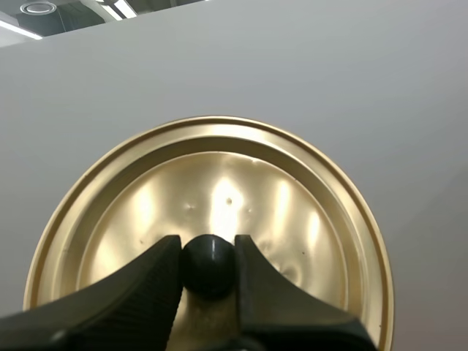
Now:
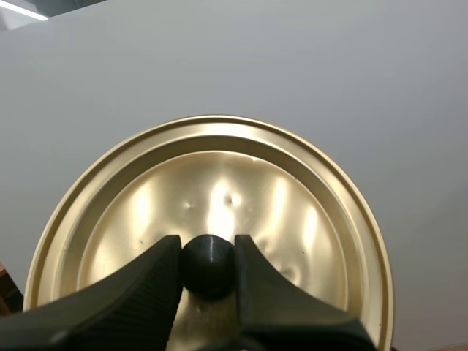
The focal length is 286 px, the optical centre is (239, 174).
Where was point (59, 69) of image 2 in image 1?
[41, 89]
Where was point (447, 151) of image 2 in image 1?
[412, 175]
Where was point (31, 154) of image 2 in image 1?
[7, 171]
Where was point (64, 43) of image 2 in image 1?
[48, 64]
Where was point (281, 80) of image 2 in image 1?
[257, 106]
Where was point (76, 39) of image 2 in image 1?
[60, 60]
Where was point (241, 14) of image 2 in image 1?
[221, 44]
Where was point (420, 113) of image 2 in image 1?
[387, 140]
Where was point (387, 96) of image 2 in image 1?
[356, 124]
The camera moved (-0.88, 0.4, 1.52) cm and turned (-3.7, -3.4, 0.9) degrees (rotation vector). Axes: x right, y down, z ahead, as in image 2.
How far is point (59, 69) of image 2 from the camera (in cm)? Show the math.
Match in image 1: (41, 89)
Lens distortion: small
Corrected for the turn = (41, 89) rotated by (3.7, 3.4, -0.9) degrees = (60, 75)
Shift in y = 75 - 69 = 6 px, too small to triangulate
Depth ≈ 43.1 cm
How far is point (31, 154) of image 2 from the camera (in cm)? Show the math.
Match in image 1: (7, 171)
Lens distortion: small
Corrected for the turn = (7, 171) rotated by (3.7, 3.4, -0.9) degrees = (33, 156)
Shift in x = 33 - 31 = 2 px, too small to triangulate
Depth ≈ 47.3 cm
